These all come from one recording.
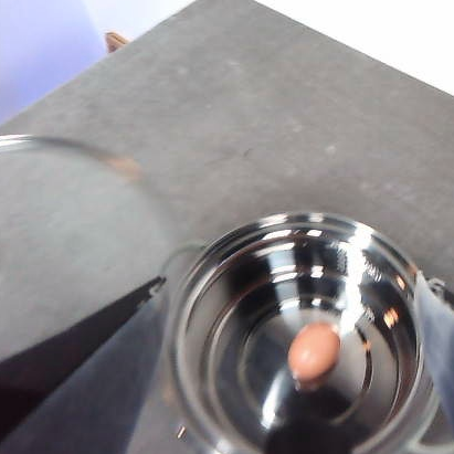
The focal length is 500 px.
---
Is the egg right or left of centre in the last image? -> right
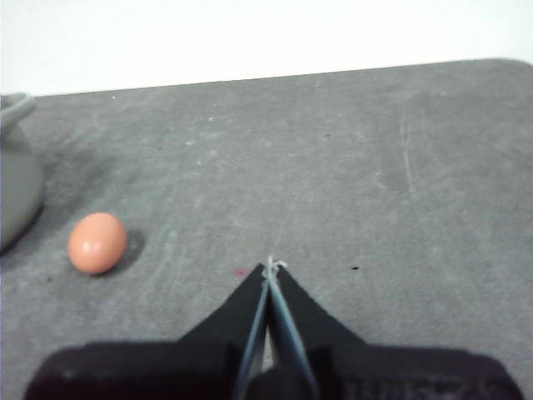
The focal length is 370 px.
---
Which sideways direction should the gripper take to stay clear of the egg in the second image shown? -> right
